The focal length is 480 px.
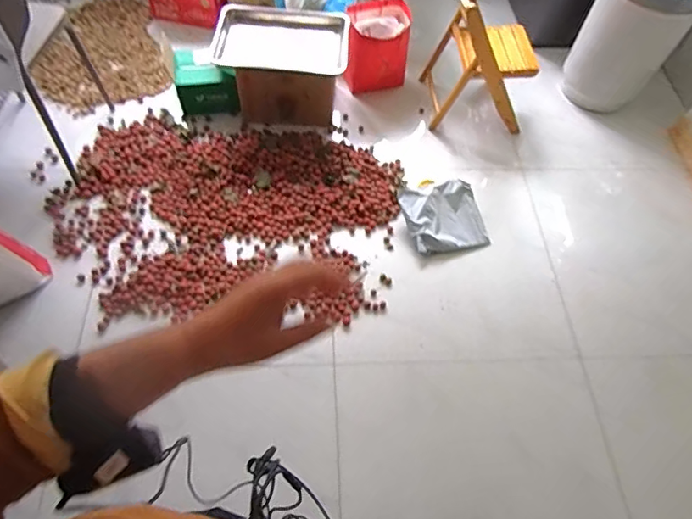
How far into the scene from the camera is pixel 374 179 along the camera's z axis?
180.4 cm

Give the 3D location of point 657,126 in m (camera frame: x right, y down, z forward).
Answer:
(1.354, -0.577, 2.137)

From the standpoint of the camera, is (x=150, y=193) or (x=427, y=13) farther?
(x=427, y=13)

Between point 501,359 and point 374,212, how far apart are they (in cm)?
65.9

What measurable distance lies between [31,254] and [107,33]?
127.6 cm

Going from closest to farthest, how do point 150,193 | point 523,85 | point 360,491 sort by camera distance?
point 360,491, point 150,193, point 523,85

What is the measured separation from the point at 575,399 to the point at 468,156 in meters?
1.012

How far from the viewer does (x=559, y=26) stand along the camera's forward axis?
2212 millimetres

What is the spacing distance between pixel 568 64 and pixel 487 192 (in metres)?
0.728

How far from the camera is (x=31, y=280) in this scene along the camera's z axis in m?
1.417

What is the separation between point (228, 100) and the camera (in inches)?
73.85

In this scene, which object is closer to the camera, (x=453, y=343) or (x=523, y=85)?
(x=453, y=343)

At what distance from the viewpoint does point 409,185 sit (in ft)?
5.878

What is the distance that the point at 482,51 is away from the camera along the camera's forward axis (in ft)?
5.699

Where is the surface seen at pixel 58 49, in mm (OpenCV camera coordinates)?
(-1217, -887, 2012)

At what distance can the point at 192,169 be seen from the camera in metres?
1.752

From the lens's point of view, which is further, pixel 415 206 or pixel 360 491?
pixel 415 206

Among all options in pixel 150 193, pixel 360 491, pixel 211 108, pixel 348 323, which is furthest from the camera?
pixel 211 108

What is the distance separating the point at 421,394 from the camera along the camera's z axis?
61.43 inches

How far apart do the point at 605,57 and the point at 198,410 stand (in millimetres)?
1958

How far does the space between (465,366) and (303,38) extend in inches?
51.42

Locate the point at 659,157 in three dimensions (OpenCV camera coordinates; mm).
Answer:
(1218, -398, 1912)

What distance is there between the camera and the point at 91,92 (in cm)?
194.8
